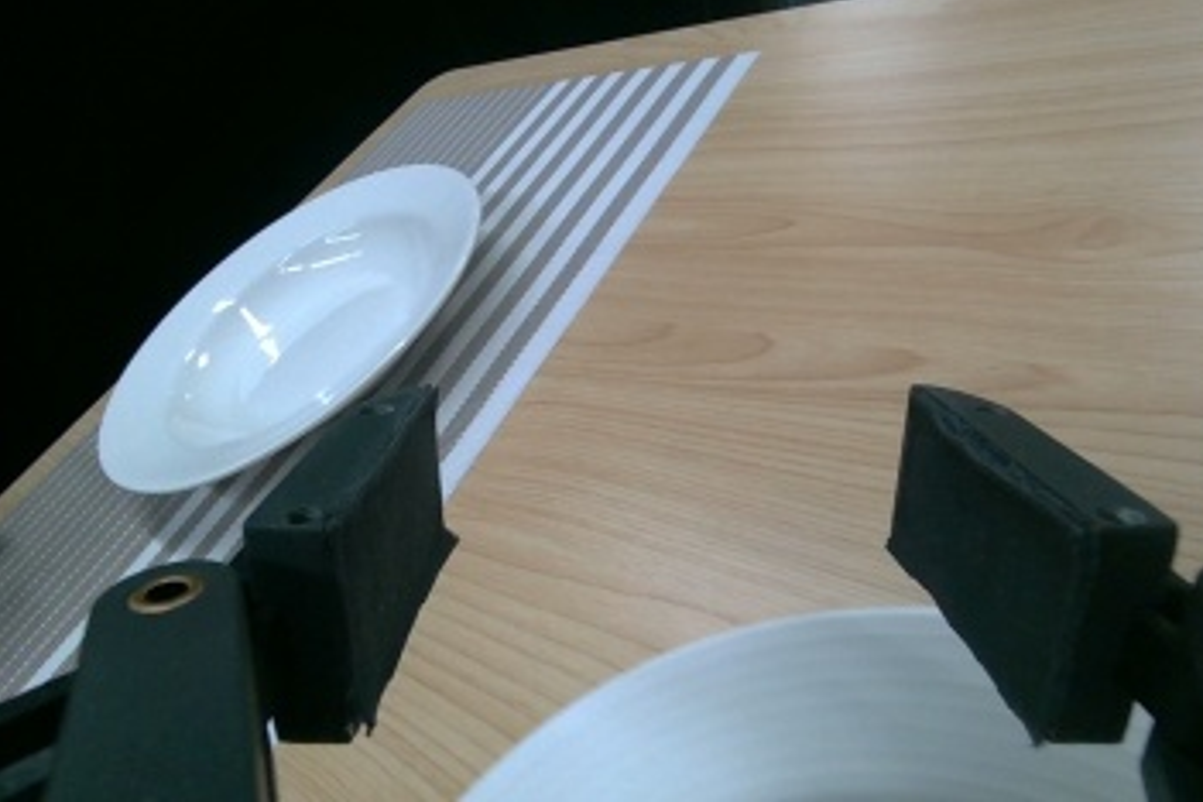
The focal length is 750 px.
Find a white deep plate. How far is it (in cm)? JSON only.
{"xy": [286, 330], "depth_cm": 40.0}
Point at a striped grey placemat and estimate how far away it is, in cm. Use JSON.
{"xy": [570, 200], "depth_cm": 37.6}
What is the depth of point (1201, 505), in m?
0.17
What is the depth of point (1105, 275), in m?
0.22
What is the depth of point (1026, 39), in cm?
30.6
